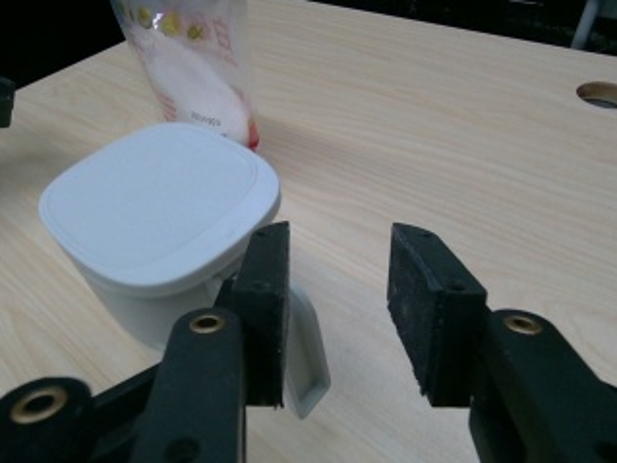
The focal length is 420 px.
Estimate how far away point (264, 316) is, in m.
0.07
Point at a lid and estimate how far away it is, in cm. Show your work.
Location: (153, 210)
Edges: (79, 262), (248, 150)
Apparent size = sqrt((248 - 79)^2 + (262 - 150)^2) = 203 px
Real size: about 7.3 cm
Depth = focal length * real size / apparent size = 420 * 7.3 / 203 = 15.1 cm
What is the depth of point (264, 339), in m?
0.07
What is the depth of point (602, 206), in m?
0.29
